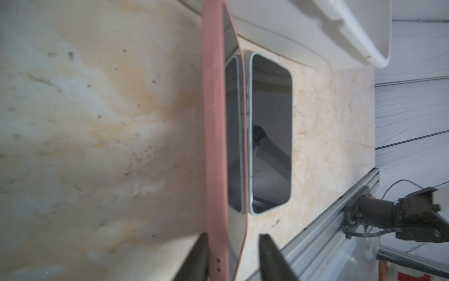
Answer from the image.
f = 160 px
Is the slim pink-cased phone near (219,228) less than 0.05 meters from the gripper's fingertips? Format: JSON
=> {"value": true}
